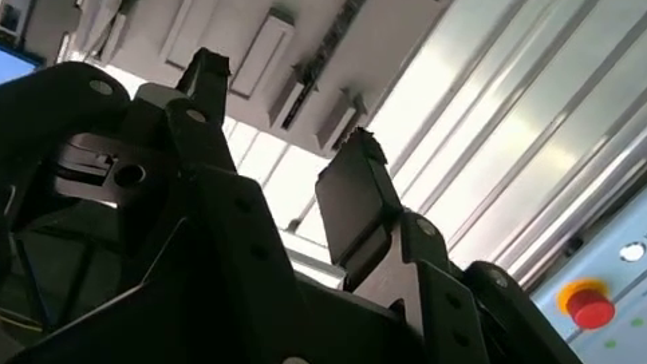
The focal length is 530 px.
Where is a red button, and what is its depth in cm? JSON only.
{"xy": [591, 311], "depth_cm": 37.8}
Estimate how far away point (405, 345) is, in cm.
8.6
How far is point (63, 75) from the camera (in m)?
0.101
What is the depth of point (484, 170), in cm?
37.9
